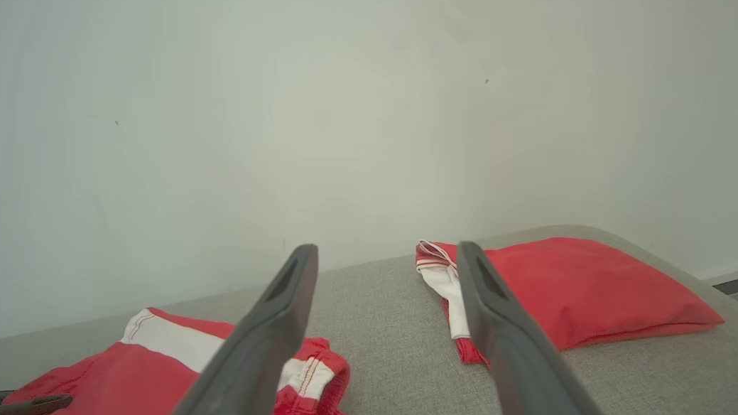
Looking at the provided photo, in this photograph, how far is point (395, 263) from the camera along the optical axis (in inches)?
17.95

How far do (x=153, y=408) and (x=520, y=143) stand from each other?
60.8 centimetres

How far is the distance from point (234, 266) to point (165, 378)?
344mm

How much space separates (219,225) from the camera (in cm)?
62.2

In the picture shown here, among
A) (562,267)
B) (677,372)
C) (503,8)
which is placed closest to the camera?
(677,372)

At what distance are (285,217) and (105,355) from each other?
0.325 meters

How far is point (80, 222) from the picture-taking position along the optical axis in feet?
2.005

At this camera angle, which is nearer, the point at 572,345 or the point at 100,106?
the point at 572,345

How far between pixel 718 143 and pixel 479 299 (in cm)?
83.8

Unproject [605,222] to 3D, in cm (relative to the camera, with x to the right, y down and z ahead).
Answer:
(46.2, 2.6, 64.0)

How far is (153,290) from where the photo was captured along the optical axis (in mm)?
647

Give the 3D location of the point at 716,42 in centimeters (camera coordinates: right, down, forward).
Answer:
(59.8, -29.0, 55.6)

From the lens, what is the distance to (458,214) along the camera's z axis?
0.628m

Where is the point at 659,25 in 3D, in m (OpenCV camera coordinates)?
(0.477, -0.302, 0.549)

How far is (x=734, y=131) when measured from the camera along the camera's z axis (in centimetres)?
59.9

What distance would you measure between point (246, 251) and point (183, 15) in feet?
1.205

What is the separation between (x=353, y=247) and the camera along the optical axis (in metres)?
0.638

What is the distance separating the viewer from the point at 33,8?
0.532 meters

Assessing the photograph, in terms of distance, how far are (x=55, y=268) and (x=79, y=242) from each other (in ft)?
0.244

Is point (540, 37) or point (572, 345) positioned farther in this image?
point (540, 37)

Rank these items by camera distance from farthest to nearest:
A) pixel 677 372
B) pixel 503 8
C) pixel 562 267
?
pixel 503 8
pixel 562 267
pixel 677 372

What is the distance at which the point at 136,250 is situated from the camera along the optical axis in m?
0.627
